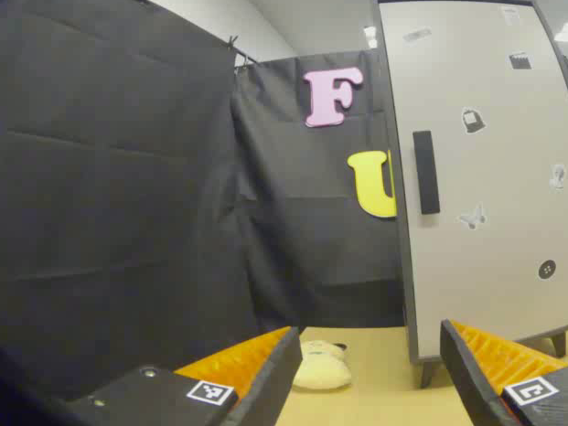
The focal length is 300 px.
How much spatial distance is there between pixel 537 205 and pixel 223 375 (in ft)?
1.755

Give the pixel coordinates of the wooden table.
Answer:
(373, 419)

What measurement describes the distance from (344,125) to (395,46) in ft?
2.717

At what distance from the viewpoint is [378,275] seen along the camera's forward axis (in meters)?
1.079

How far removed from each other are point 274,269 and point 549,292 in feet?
3.289

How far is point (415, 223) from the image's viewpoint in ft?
1.466

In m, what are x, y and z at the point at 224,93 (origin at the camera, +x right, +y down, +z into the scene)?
(-0.326, -0.638, 1.315)

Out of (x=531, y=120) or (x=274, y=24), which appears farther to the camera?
(x=274, y=24)

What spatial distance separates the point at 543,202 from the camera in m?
0.360

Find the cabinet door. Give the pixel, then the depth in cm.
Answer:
(487,172), 39.6 cm

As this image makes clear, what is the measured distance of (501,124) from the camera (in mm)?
378

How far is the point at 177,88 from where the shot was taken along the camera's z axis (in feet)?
3.435

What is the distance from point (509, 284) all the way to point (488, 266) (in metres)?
0.064

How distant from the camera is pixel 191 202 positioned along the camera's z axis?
1.069 metres

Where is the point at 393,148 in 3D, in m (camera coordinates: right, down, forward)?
(0.182, -0.123, 0.453)

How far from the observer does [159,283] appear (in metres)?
0.873

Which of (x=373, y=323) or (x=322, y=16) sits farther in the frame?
(x=322, y=16)

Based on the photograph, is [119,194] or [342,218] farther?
[342,218]

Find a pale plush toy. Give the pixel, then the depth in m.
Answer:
(321,367), 0.585 m

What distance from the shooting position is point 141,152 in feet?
2.934
